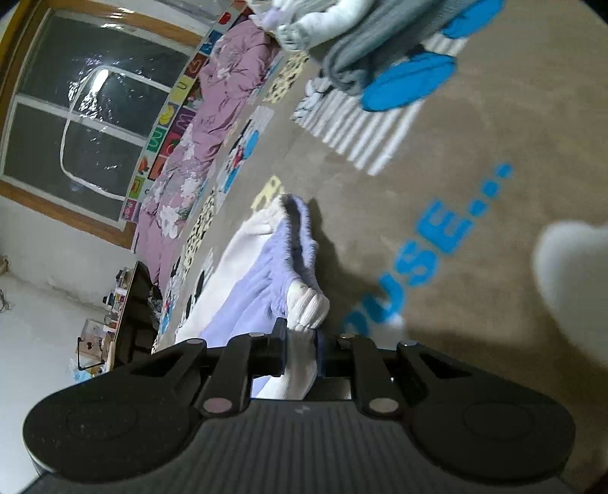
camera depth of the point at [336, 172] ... 11 inches
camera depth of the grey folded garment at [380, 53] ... 10 inches
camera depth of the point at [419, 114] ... 7 inches
